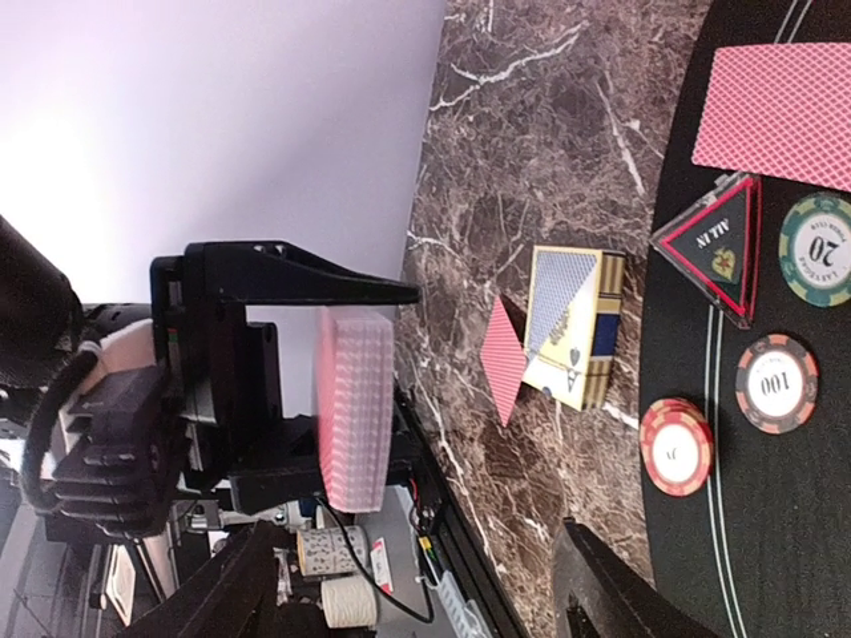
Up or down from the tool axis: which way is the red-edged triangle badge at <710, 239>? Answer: Up.
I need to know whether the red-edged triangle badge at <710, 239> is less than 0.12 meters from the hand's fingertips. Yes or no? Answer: No.
